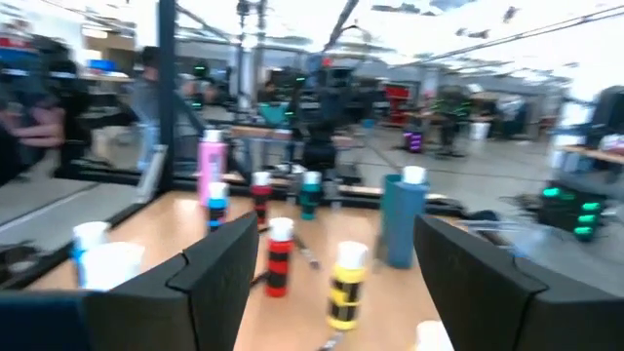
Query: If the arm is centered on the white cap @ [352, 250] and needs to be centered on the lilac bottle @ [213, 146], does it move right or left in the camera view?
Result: left
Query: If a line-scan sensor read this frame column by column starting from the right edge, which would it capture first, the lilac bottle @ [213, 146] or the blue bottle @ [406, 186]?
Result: the blue bottle
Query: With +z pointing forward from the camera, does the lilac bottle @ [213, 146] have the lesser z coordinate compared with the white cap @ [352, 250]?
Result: no
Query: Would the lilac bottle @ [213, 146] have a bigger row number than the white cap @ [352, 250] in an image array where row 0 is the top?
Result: no
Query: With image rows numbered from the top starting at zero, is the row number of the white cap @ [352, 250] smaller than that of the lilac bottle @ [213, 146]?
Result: no
